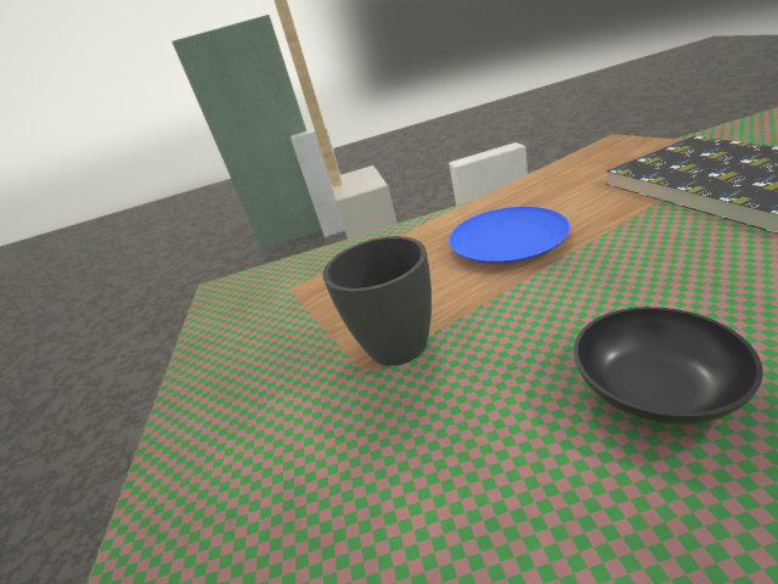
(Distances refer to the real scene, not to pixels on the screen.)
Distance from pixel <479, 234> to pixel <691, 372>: 31.3cm
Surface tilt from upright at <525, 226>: 88 deg
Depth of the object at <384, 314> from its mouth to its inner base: 9.1cm
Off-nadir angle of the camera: 59 deg
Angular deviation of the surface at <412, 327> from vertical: 11 deg
